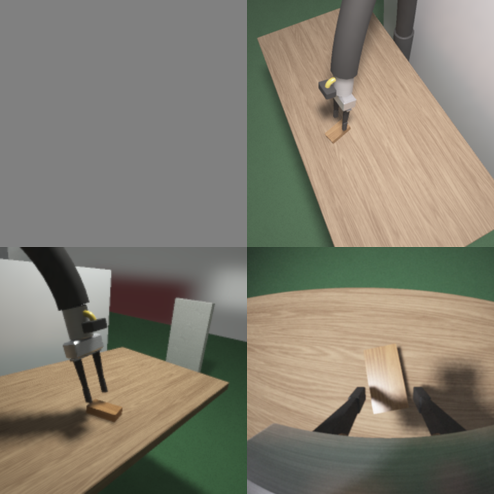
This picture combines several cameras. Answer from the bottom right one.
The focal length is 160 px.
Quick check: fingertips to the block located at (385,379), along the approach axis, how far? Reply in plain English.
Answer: The gripper's remaining advance to be level with the block located at (385,379) is 28 mm.
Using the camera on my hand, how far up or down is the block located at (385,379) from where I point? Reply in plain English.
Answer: In the wrist view, the vertical jog that puts the tool tip in line with the block located at (385,379) is 11 mm up.
